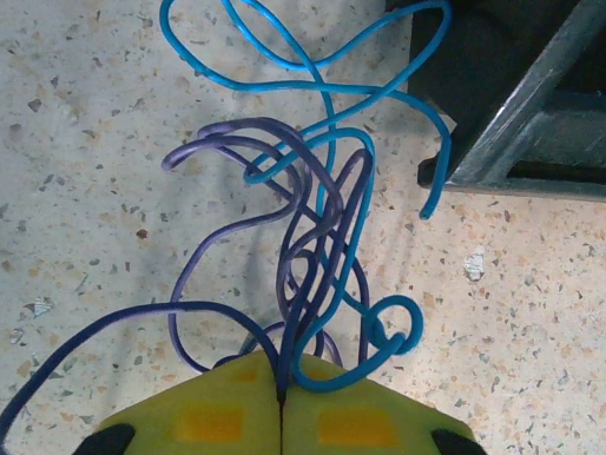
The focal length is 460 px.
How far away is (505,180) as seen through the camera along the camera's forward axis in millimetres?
104

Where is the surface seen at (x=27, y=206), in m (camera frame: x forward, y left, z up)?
(0.100, 0.063, 0.005)

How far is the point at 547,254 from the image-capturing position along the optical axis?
15.2 cm

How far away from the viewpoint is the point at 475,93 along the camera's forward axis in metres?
0.101

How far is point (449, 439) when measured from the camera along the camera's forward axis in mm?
63

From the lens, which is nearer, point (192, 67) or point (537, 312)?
point (192, 67)

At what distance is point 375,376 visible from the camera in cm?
13.2

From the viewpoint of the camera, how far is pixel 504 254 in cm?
14.6

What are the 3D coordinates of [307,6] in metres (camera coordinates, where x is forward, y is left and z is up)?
(0.123, -0.001, 0.060)

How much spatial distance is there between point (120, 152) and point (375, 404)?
7.9 centimetres

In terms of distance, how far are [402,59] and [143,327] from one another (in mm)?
102

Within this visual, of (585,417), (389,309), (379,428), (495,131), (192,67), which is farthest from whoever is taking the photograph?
(585,417)

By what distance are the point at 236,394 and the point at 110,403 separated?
0.169ft

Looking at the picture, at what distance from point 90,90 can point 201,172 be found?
3.2 centimetres

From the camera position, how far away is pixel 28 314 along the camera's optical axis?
10.1cm

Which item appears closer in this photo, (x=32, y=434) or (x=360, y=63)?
(x=32, y=434)

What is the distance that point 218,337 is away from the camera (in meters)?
0.116
